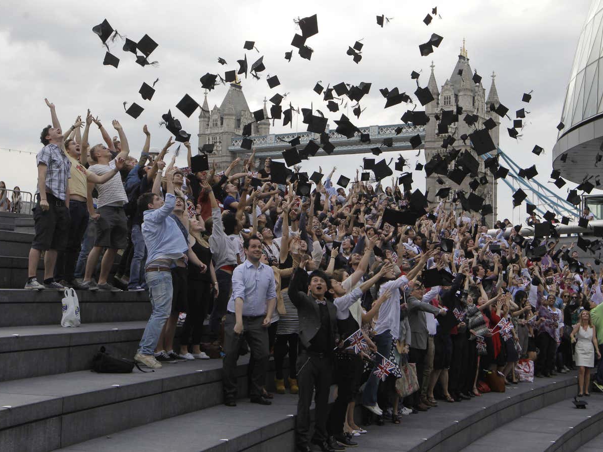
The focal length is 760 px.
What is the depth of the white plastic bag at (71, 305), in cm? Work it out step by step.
Edge pixels: (70, 288), (70, 327)
Real span ≈ 38.7 cm
Span in pixels = 327 - 288 = 39 px
Distance from the camera = focal length × real span / span in pixels = 760 × 38.7 / 39 = 754.2 cm
